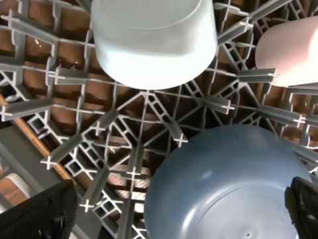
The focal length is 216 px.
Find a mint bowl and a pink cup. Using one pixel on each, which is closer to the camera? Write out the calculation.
Mint bowl: pixel (153, 33), depth ≈ 15.7 cm
Pink cup: pixel (313, 46), depth ≈ 18.5 cm
Compare the depths: 15.7 < 18.5
Answer: mint bowl
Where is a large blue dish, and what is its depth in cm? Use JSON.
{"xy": [234, 186], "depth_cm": 19.3}
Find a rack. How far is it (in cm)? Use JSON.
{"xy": [134, 132], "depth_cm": 27.0}
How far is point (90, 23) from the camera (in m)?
0.25
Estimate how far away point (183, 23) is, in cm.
15.8
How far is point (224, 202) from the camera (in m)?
0.20
